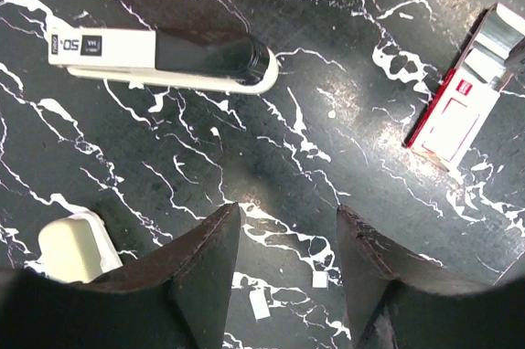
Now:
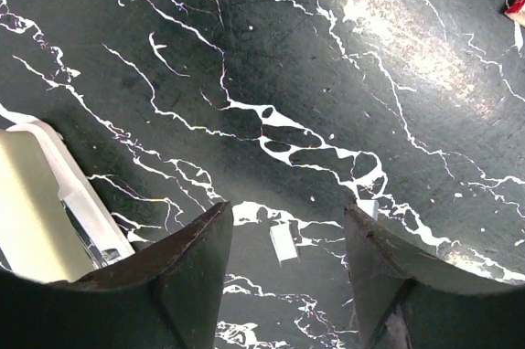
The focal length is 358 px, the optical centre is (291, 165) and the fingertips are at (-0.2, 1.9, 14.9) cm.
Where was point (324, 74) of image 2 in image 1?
[288, 184]
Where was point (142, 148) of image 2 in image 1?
[160, 231]
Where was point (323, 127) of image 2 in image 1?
[288, 219]
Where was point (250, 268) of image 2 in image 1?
[233, 325]
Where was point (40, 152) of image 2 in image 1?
[91, 232]
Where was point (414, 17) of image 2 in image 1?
[345, 150]
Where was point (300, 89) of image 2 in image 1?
[272, 194]
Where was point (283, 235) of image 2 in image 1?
[259, 299]
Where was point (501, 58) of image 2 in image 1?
[404, 174]
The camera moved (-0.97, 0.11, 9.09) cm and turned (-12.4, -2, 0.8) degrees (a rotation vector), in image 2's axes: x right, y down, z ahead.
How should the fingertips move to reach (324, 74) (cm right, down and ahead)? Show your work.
Match in image 1: (288, 184)
Lens distortion: small
Corrected for the turn = (288, 184) rotated by (12.4, 2, -0.8) degrees = (300, 106)
Parallax in y = 106 - 74 = 32 px
Pixels from centre = 106 - 165 = -59 px
Depth = (focal length * move down - pixels from centre * move ahead) / parallax = (358 * 0.11 - (-59) * 9.09) / 32 = (39.38 - (-536.31)) / 32 = 575.69 / 32 = 18.0 cm
Right of the camera = (x - centre x) * depth / focal length = (324 - 291) * 18.0 / 358 = 1.7 cm
Down from the camera = (y - centre y) * depth / focal length = (74 - 165) * 18.0 / 358 = -4.6 cm
Offset = (right, down, depth) - fingertips = (1.7, -4.6, 18.0) - (-0.2, 1.9, 14.9) = (1.9, -6.5, 3.1) cm
Between the fingers? no
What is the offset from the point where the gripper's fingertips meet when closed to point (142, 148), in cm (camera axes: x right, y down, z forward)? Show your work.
Match in image 1: (160, 231)
Lens distortion: small
Corrected for the turn = (160, 231) rotated by (12.4, 2, -0.8) degrees = (176, 154)
Parallax in x = 176 - 142 = 34 px
Pixels from centre = 176 - 291 = -115 px
Depth = (focal length * move right - pixels from centre * move ahead) / parallax = (358 * (-0.97) - (-115) * 9.09) / 34 = (-347.26 - (-1045.35)) / 34 = 698.09 / 34 = 20.5 cm
Right of the camera = (x - centre x) * depth / focal length = (142 - 291) * 20.5 / 358 = -8.5 cm
Down from the camera = (y - centre y) * depth / focal length = (148 - 165) * 20.5 / 358 = -1.0 cm
Offset = (right, down, depth) - fingertips = (-8.5, -1.0, 20.5) - (-0.2, 1.9, 14.9) = (-8.3, -2.9, 5.6) cm
Between the fingers? no
